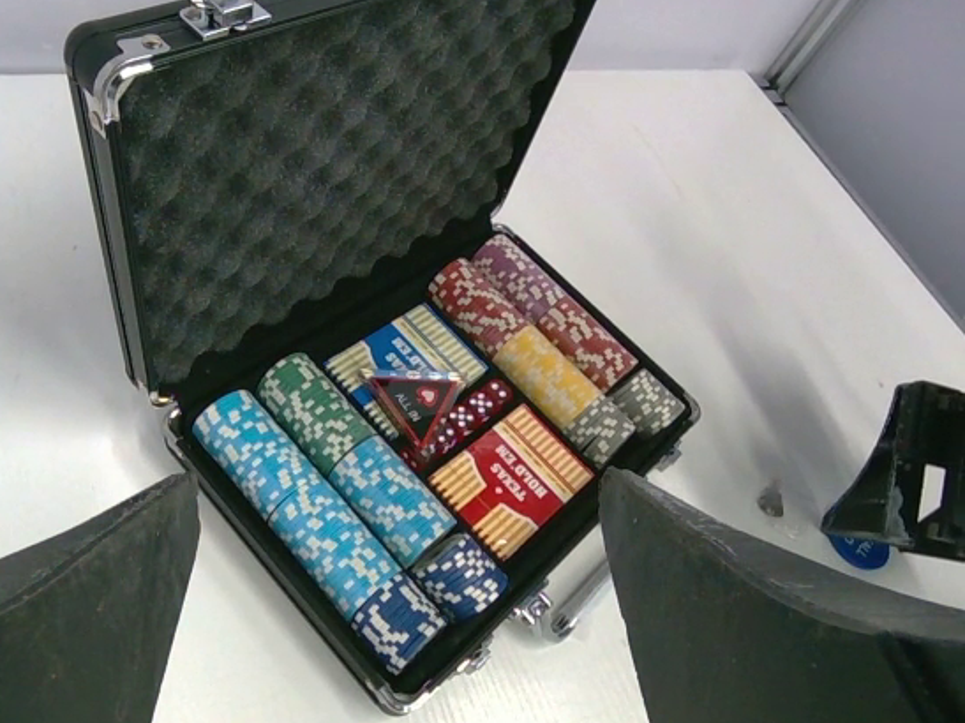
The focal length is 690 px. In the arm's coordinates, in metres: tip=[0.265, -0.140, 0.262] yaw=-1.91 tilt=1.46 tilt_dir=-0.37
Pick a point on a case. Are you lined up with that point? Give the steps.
Case: pixel (300, 147)
Where the gripper would land if lowered vertically: (292, 699)
Offset right in the picture ≈ -0.031 m
Offset up in the picture ≈ 0.210 m
Picture right, in the arm's axes = (cos(yaw), sin(yaw)) = (cos(-1.91), sin(-1.91)) = (-0.333, -0.943)
Picture up, in the arm's axes = (-sin(yaw), cos(yaw)) = (0.943, -0.333)
Move = offset right * picture right + offset up * picture up = -0.031 * (-0.333, -0.943) + 0.210 * (0.943, -0.333) = (0.208, -0.041) m
New position = tip + move = (0.265, -0.140) + (0.208, -0.041) = (0.473, -0.181) m
Length of the move = sqrt(0.208^2 + (-0.041)^2) = 0.212 m
Lined up (within 0.02 m)? 0.212 >= 0.02, so no
